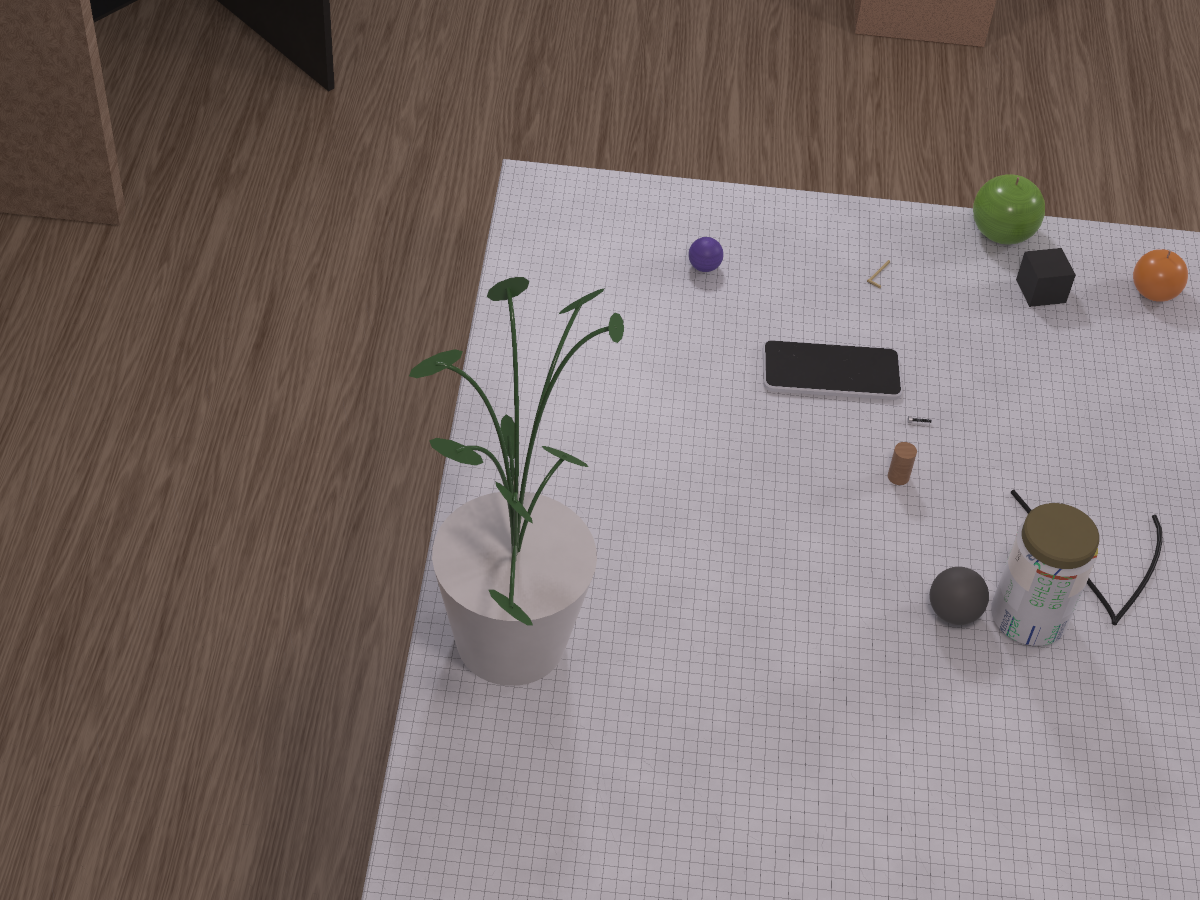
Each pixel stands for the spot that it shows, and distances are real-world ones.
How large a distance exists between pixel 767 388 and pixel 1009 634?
1.262ft

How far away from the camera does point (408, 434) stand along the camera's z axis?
2.864 m

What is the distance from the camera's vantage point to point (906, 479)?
6.391 feet

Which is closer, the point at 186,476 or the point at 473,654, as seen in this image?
the point at 473,654

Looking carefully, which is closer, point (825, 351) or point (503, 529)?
point (503, 529)

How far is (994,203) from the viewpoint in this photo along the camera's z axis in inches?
84.95

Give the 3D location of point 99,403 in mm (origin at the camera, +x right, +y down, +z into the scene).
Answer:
(-761, -71, 2868)

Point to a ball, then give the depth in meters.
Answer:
(959, 595), 1.798 meters

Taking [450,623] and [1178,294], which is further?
[1178,294]

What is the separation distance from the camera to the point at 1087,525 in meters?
1.753

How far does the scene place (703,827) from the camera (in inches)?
65.92

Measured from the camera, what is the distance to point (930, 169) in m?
3.347

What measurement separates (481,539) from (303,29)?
1.882 m

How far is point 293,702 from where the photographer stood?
253.7cm

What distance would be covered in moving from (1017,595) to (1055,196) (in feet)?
5.553

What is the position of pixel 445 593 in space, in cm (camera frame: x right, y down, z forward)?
(-13.7, 12.7, 167.1)

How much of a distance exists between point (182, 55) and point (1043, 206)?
72.55 inches

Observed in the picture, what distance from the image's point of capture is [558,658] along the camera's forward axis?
69.41 inches
